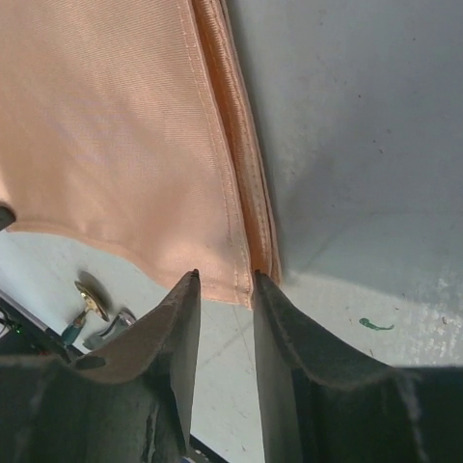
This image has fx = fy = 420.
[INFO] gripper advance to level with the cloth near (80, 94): 6.8 cm.
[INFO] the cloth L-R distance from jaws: Left by 5.9 cm.
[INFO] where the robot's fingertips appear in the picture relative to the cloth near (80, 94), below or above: Below.
